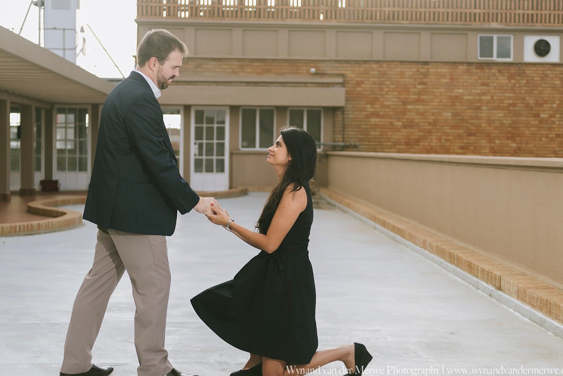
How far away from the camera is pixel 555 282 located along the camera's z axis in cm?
589

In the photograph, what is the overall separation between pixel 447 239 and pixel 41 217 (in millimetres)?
7685

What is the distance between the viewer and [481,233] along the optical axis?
8024mm

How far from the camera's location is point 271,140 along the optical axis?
78.7ft

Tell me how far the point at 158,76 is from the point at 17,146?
19.9 meters

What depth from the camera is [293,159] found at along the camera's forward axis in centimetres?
391

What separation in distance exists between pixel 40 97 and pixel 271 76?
768cm

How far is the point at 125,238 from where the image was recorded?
3.66 meters

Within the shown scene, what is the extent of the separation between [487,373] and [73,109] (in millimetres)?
19753

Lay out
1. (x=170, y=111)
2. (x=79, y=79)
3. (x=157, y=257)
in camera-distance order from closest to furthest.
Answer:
(x=157, y=257)
(x=79, y=79)
(x=170, y=111)

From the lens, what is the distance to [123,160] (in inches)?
144

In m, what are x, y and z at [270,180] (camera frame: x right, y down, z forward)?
(-0.36, -0.27, 24.09)

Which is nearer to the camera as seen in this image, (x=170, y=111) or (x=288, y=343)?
(x=288, y=343)

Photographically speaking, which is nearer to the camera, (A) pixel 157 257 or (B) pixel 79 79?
(A) pixel 157 257

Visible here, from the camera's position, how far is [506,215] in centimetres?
717

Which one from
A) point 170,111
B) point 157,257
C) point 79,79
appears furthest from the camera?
point 170,111

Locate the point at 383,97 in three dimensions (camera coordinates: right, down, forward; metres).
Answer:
(3.41, -3.04, 24.23)

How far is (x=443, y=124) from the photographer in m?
24.3

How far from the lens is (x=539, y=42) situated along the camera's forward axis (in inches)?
986

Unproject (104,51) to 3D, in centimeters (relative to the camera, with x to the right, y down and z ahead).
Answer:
(-638, -493, 2592)

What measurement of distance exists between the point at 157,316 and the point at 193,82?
66.6 feet

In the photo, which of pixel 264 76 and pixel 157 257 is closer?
pixel 157 257

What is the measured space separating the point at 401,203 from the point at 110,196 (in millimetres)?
9386
